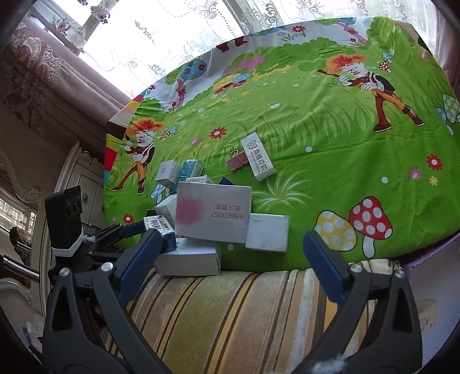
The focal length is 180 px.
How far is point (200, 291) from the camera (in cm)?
16.7
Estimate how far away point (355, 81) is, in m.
0.248
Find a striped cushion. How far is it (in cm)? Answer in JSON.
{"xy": [230, 311], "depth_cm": 13.4}
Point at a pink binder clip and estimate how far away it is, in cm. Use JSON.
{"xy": [237, 162], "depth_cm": 28.4}
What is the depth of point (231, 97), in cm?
40.0
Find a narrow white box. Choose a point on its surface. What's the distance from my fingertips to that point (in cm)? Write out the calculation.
Where the fingertips would meet: pixel (234, 227), depth ~ 12.9 cm
Narrow white box: pixel (257, 160), depth ~ 25.6 cm
Ahead = object depth - fingertip depth = 25.6 - 12.9 = 12.7 cm
Right of the fingertips ~ 3.5 cm
Down from the fingertips ~ -6.4 cm
Distance = sqrt(ahead**2 + right**2 + down**2) = sqrt(12.7**2 + 3.5**2 + (-6.4)**2) = 14.6 cm
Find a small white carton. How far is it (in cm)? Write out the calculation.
Pixel: (267, 233)
Edge pixels: (265, 251), (269, 214)
Size in the image = sqrt((269 - 265)**2 + (251 - 214)**2) = 37 px
True size ~ 4.0 cm
Depth = focal length * true size / size in the image = 180 * 4.0 / 37 = 19.5 cm
